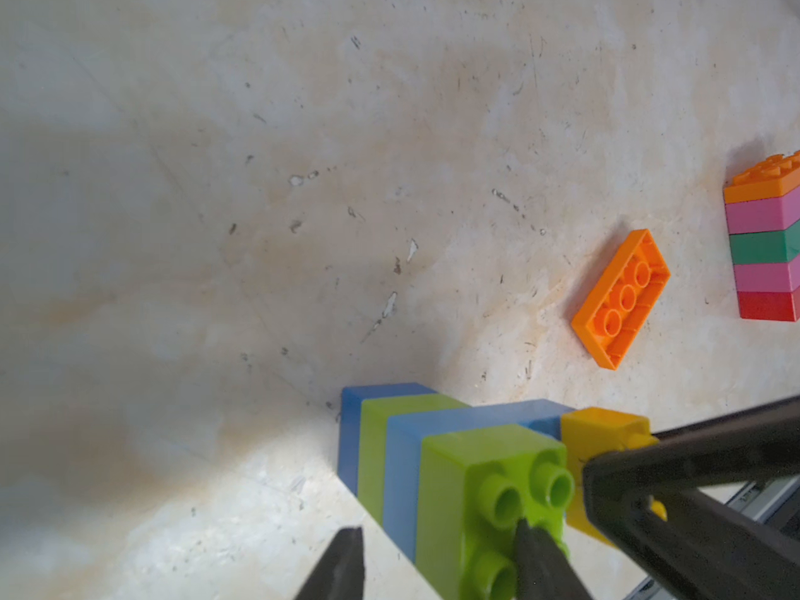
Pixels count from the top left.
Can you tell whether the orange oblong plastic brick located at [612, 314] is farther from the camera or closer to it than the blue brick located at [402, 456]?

farther

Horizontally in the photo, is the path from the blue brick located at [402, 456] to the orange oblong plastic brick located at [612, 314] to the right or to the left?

right

